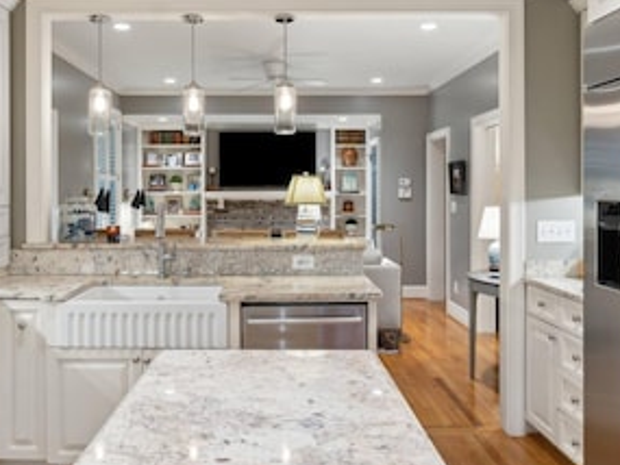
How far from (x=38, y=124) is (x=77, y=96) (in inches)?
107

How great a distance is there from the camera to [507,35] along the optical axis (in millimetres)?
3676

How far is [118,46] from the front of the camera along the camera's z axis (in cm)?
576

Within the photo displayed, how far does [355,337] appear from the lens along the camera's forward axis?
3159 millimetres

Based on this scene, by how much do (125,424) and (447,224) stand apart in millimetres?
6865

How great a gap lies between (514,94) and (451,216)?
3973 millimetres

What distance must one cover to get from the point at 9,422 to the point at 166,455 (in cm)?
235

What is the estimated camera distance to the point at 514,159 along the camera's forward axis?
370 cm

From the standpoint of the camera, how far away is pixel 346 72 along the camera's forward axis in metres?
7.19

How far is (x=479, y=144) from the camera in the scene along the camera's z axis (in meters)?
6.46

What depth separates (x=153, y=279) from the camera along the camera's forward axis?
3.58 m

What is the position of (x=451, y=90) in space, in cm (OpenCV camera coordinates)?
(152, -156, 732)

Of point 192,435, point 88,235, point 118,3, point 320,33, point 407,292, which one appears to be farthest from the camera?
point 407,292

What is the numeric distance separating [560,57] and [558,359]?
63.3 inches

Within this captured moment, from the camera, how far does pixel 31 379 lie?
304cm

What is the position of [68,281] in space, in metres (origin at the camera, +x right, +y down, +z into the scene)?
(-1.27, 0.25, 3.42)

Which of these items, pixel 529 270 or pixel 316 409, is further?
pixel 529 270

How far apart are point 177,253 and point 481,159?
12.4 ft

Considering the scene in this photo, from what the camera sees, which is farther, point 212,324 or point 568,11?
point 568,11

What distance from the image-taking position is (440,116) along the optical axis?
7.75 meters

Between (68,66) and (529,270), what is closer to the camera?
(529,270)

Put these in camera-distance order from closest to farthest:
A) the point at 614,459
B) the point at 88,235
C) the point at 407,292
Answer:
the point at 614,459 < the point at 88,235 < the point at 407,292

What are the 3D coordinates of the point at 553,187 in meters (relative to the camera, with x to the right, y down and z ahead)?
(1.31, -0.25, 3.73)
